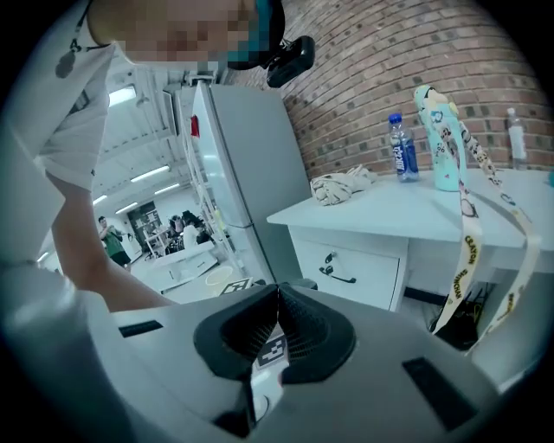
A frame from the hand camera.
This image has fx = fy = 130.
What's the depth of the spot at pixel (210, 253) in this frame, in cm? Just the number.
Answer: 178.9
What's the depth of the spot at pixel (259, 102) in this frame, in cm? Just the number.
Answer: 62.0
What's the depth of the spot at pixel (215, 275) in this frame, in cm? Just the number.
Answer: 112.7
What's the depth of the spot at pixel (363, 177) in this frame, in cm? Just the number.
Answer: 35.1
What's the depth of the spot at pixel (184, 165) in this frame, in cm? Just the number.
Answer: 362.6
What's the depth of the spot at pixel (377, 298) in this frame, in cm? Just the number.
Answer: 23.7
